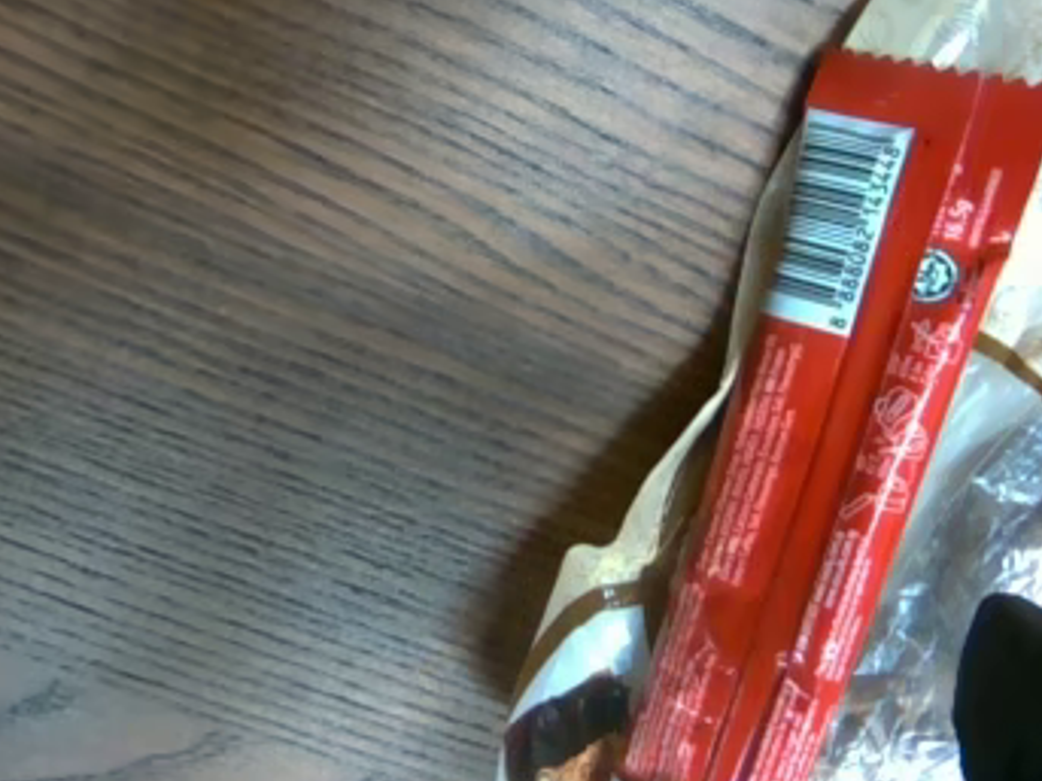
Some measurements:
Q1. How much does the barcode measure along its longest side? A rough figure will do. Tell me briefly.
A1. Along its longest axis, the barcode measures 3 centimetres.

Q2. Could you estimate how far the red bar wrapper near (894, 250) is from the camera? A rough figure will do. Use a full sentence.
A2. The distance between the camera and the red bar wrapper near (894, 250) comes out to 15 centimetres.

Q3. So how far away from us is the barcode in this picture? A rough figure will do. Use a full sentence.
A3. The image puts the barcode at a depth of 15 centimetres.

